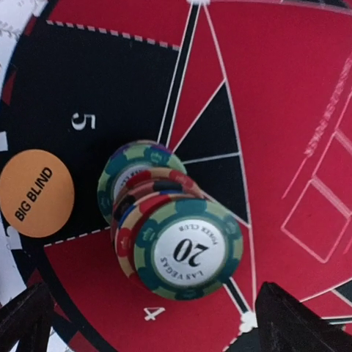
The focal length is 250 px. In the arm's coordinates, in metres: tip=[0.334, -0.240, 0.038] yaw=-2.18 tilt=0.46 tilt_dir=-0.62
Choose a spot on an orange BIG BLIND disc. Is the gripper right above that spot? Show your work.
Orange BIG BLIND disc: pixel (35, 193)
Where the gripper would land: (153, 269)
Offset right in the picture: about -0.065 m
Offset up in the picture: about 0.041 m
Picture right, in the arm's axes = (cos(yaw), sin(yaw)) = (cos(-2.18), sin(-2.18)) = (-0.572, -0.820)
Picture up, in the arm's axes = (-sin(yaw), cos(yaw)) = (0.820, -0.572)
Move = offset right * picture right + offset up * picture up = -0.065 * (-0.572, -0.820) + 0.041 * (0.820, -0.572) = (0.071, 0.030) m
Goal = tip + move = (0.334, -0.240) + (0.071, 0.030) = (0.405, -0.210) m
Distance to move = sqrt(0.071^2 + 0.030^2) = 0.077 m
Lined up (within 0.02 m)? 0.077 >= 0.02, so no
